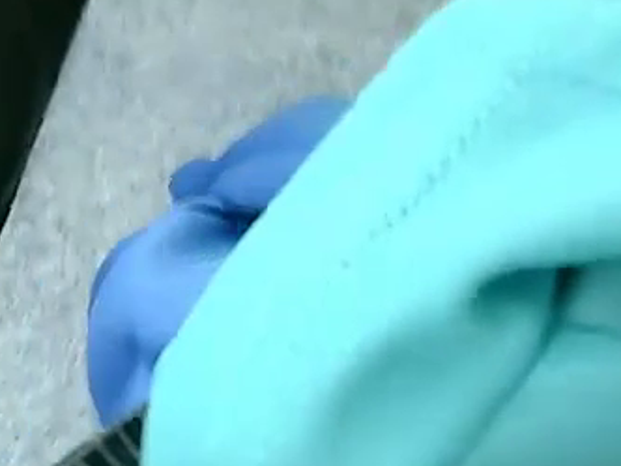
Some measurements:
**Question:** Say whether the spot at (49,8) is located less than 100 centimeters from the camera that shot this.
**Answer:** yes

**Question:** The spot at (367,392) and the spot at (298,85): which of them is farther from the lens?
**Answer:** spot at (298,85)

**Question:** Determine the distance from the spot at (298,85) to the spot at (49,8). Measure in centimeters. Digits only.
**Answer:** 15.9

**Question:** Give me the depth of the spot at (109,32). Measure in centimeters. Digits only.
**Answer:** 39.6

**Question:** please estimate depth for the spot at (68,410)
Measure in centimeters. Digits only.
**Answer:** 34.2

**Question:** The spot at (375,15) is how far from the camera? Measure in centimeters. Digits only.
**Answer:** 34.2

